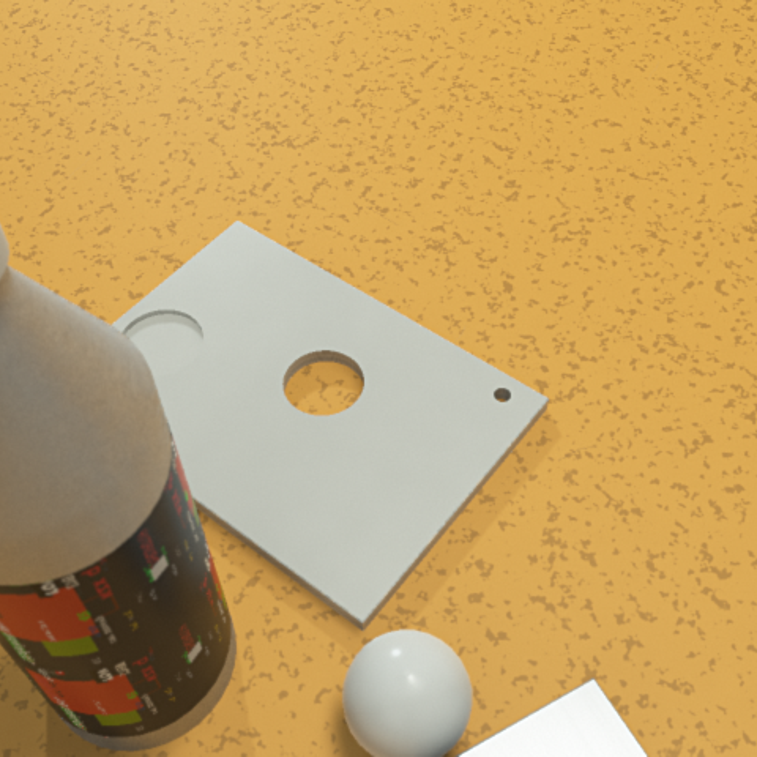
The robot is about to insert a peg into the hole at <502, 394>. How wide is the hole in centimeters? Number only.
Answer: 0.7
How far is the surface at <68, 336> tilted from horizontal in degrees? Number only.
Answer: 64
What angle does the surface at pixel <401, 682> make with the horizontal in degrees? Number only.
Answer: 9
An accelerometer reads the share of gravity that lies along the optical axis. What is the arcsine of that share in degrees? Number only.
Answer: 53
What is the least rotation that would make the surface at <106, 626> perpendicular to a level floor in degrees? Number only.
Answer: 0
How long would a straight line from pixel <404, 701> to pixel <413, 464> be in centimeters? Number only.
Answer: 11.2
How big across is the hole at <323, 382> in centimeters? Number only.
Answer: 3.5
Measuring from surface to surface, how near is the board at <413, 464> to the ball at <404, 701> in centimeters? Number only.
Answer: 1.7
